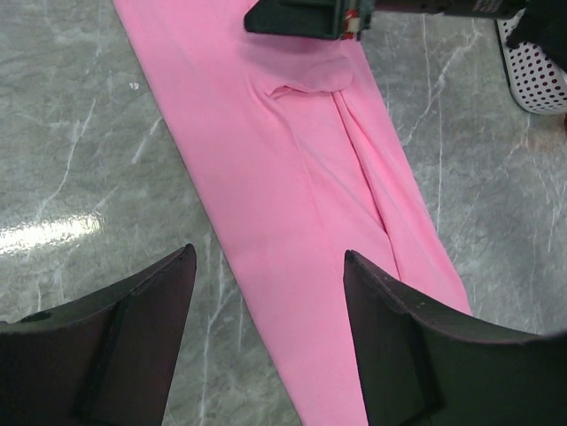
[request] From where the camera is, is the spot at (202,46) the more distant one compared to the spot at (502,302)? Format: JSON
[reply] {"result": false}
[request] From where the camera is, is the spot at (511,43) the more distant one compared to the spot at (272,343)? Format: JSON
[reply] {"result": false}
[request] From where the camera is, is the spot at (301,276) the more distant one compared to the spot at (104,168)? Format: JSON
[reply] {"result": true}
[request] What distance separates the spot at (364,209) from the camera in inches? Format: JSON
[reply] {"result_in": 15}
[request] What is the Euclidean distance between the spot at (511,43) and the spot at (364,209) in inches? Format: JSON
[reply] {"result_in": 8}
